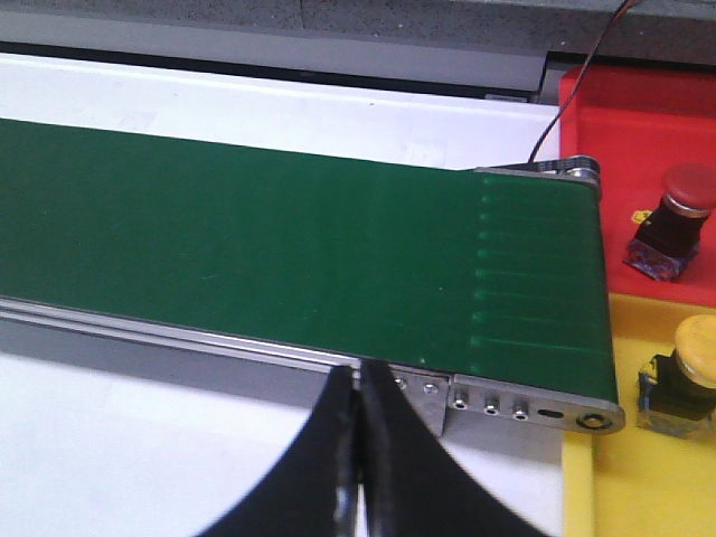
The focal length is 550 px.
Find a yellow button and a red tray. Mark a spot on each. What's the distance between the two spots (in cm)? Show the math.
Yellow button: pixel (697, 330), depth: about 26.8 cm
Red tray: pixel (642, 122), depth: about 49.1 cm
Difference across the image: about 17.8 cm
Depth difference = 49.1 - 26.8 = 22.3 cm
Distance = sqrt(difference across the image^2 + depth difference^2) = sqrt(17.8^2 + 22.3^2) = 28.5 cm
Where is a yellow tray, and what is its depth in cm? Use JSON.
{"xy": [634, 481], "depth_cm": 29.7}
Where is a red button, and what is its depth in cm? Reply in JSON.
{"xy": [689, 181], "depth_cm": 33.2}
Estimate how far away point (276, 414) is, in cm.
33.3
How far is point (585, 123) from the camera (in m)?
0.494
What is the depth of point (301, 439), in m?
0.083
